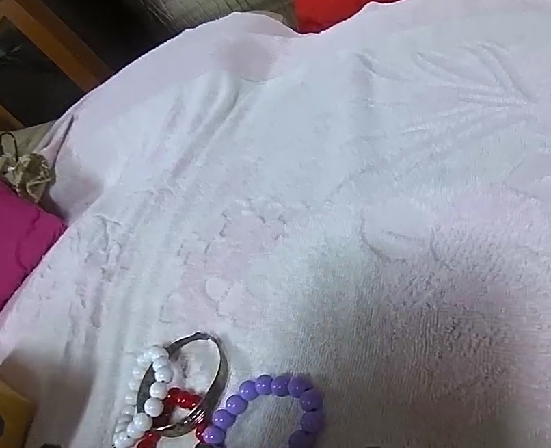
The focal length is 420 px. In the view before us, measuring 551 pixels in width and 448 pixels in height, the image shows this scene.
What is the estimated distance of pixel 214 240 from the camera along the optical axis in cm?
28.4

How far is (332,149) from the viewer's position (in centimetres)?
28.3

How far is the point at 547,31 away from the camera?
0.884ft

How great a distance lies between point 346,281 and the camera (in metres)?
0.196

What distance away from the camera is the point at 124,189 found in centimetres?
49.2

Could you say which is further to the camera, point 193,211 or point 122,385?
point 193,211

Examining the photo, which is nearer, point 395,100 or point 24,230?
point 395,100

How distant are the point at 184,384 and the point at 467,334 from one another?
14.9 cm

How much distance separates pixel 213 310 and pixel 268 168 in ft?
0.402

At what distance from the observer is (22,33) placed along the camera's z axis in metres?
0.775

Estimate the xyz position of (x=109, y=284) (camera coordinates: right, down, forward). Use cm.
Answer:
(-14.1, 4.6, 33.8)

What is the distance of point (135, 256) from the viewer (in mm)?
342

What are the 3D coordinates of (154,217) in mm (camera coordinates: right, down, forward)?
(-108, -10, 370)

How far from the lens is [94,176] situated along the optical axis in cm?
62.5

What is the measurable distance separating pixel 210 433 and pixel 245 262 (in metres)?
0.103

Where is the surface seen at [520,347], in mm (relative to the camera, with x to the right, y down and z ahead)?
(92, 40, 133)

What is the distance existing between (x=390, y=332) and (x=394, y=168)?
10.4cm

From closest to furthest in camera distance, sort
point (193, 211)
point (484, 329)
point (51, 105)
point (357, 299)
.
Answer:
point (484, 329) < point (357, 299) < point (193, 211) < point (51, 105)

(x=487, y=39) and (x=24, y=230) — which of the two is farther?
(x=24, y=230)

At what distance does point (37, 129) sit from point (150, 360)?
0.908m

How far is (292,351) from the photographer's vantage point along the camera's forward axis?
0.187 m

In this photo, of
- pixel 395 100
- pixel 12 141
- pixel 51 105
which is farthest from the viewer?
pixel 51 105

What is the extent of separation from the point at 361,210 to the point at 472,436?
0.130 metres
